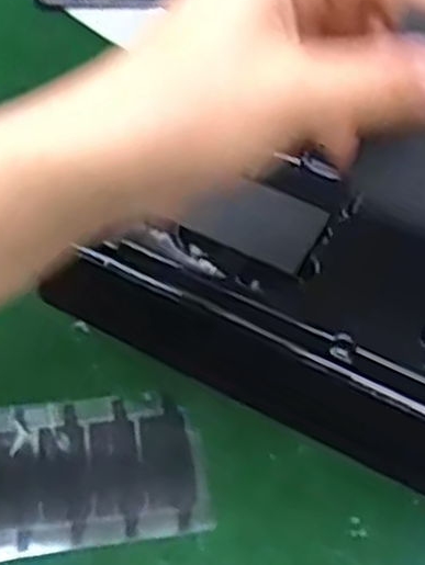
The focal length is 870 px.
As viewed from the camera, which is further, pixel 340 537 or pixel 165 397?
pixel 165 397

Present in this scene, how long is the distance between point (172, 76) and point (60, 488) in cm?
18.3

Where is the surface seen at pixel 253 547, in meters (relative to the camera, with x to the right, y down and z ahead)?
(0.016, 0.104, 0.336)

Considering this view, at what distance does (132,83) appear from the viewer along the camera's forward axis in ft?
0.814

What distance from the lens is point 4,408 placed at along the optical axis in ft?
1.215

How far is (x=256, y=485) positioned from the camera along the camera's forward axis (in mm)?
353

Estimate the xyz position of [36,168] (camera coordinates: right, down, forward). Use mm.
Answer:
(-49, -32, 244)

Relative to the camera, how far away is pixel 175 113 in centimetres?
24.7

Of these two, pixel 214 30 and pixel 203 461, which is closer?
pixel 214 30

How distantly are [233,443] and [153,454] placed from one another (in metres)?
0.034

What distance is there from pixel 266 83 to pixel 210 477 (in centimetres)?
17.5

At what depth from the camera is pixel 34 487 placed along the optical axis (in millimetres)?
352

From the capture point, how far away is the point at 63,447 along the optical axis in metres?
0.361

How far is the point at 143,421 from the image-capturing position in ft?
1.210

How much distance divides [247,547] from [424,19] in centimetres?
20.5

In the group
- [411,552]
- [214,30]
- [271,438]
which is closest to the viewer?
[214,30]

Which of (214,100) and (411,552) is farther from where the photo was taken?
(411,552)

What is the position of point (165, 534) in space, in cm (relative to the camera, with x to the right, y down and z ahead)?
(-1.9, 10.0, 34.0)

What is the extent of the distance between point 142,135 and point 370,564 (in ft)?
0.623

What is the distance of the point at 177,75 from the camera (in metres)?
0.246

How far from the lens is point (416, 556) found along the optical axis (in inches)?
13.03

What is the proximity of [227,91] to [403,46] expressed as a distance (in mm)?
53

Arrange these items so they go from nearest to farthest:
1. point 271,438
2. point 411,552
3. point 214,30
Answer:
point 214,30, point 411,552, point 271,438
